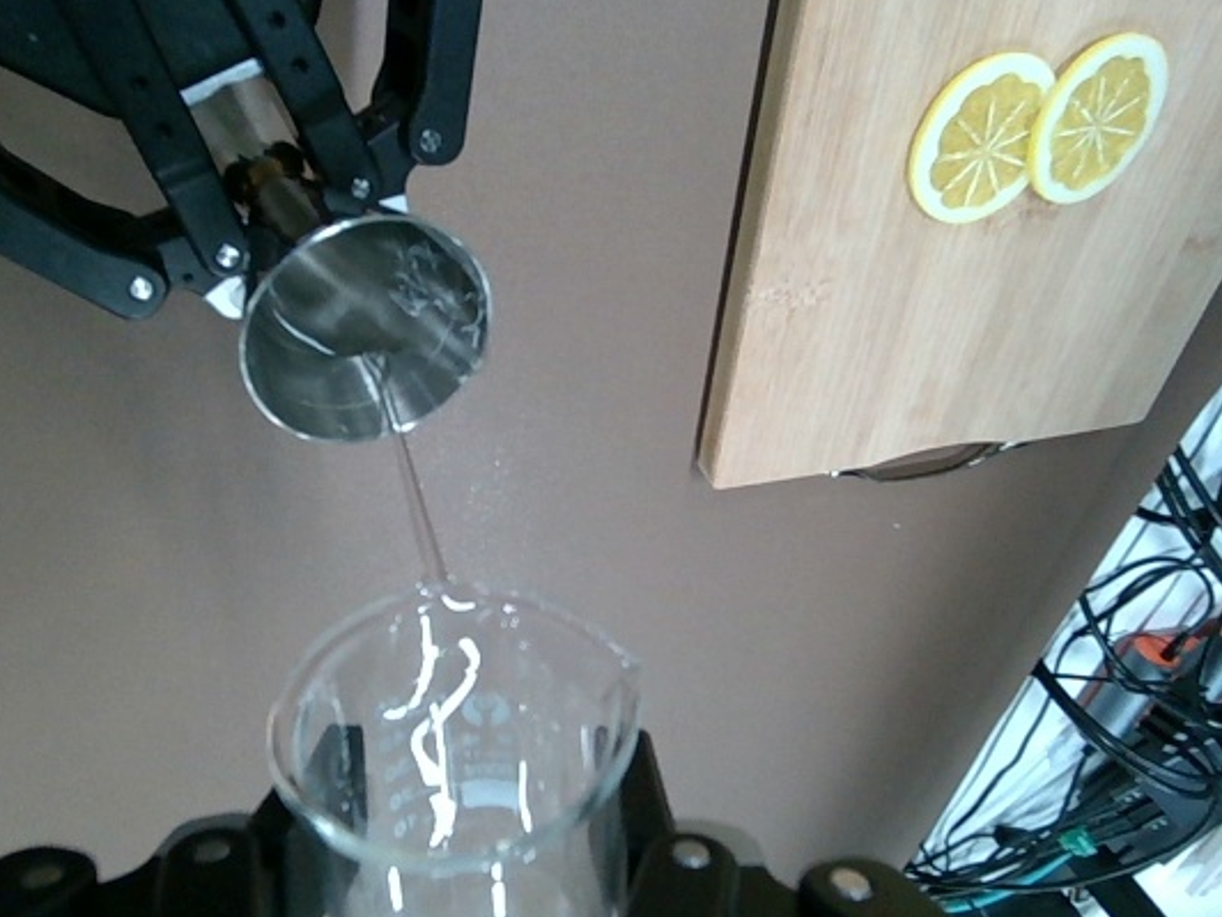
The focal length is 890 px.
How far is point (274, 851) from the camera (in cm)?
12.0
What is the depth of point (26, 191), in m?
0.150
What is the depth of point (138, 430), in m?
0.308
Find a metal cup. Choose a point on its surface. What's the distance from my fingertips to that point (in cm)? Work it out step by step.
Where the fingertips would meet: at (484, 776), depth ≈ 16.4 cm
Metal cup: at (366, 322), depth ≈ 17.6 cm
Ahead = object depth − fingertip depth = 17.6 − 16.4 = 1.2 cm
Right of the fingertips ≈ -2.4 cm
Down from the fingertips ≈ -8.5 cm
Straight-line distance = √(ahead² + right² + down²) = √(1.2² + (-2.4)² + (-8.5)²) = 8.9 cm
